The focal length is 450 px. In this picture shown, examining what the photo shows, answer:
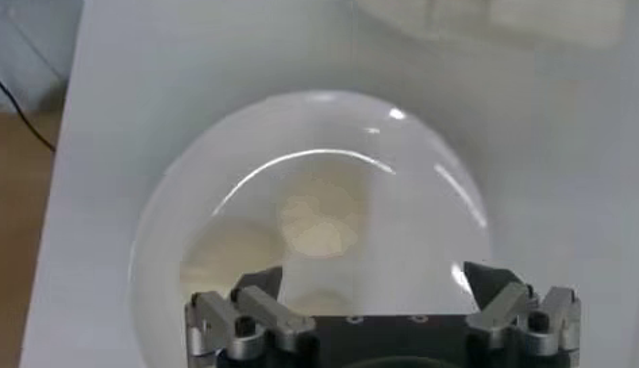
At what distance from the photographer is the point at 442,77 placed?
412mm

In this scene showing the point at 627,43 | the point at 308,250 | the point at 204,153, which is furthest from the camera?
the point at 627,43

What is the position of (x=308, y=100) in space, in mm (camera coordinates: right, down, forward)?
(-8, -68, 364)

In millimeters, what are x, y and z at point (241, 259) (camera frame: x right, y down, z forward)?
(-66, 63, 386)

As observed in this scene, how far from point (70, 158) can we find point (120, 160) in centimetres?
3.6

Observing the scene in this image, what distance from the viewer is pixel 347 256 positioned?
15.92 inches

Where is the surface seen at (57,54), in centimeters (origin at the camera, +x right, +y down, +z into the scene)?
(-48.4, -23.9, 85.4)

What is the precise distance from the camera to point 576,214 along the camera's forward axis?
1.463 feet

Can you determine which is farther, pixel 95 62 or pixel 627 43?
pixel 627 43

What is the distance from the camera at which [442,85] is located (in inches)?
16.24

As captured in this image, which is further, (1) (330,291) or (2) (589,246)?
(2) (589,246)

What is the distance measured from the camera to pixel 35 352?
0.37 meters

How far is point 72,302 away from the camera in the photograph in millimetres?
372

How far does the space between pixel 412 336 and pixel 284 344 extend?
0.144 ft

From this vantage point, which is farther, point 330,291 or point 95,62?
point 330,291

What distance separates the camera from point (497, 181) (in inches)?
16.87

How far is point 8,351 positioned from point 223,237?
1.03 metres

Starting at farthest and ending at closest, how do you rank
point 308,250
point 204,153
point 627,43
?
point 627,43 > point 308,250 > point 204,153

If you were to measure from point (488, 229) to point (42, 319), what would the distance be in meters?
0.38

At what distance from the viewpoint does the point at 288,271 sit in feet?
1.30

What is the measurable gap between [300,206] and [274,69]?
120 mm

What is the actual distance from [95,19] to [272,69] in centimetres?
14.2

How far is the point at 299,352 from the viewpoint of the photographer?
0.501ft
